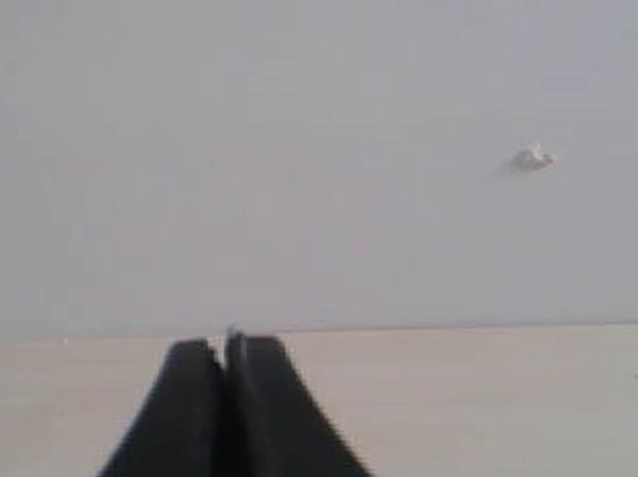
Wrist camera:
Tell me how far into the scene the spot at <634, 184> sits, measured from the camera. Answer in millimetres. Roughly 702 millimetres.
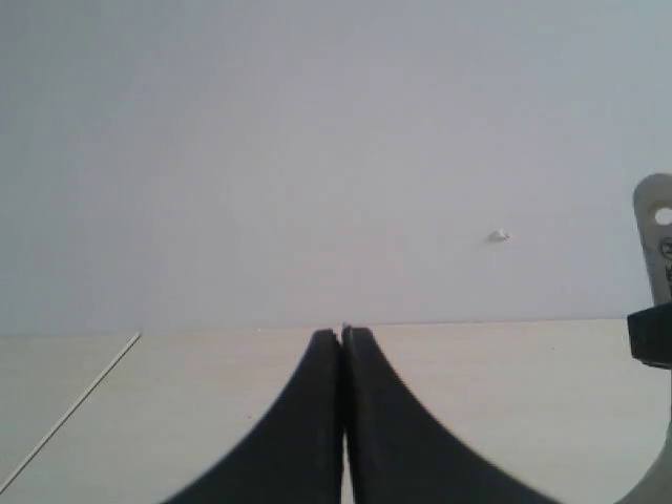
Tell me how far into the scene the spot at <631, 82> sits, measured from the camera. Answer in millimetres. Roughly 594 millimetres.
